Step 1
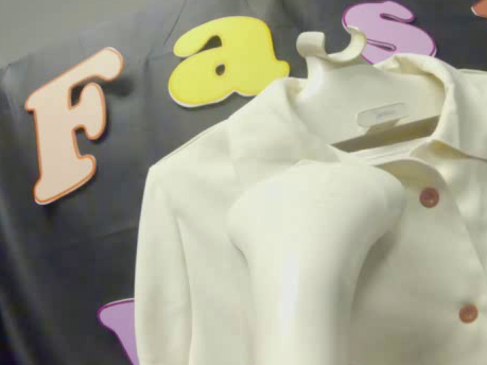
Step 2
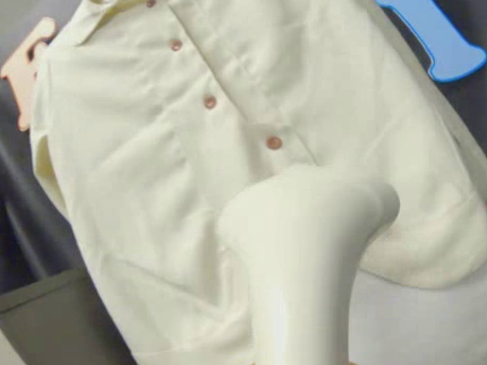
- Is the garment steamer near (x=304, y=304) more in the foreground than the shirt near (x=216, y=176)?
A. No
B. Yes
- B
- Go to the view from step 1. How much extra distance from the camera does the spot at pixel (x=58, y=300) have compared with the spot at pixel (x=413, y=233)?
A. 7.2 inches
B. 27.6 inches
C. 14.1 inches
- C
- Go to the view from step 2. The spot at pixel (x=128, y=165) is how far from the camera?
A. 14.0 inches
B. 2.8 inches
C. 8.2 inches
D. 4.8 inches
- A
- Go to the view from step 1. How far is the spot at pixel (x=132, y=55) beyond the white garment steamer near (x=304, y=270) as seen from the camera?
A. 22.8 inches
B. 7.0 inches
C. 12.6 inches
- A
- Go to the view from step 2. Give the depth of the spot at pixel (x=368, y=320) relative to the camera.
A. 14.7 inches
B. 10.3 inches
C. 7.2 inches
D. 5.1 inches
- B
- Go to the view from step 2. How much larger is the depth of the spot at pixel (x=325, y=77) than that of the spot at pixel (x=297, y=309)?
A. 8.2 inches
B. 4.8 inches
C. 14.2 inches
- A
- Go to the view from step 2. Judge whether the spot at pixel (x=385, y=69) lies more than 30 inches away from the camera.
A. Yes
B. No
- B
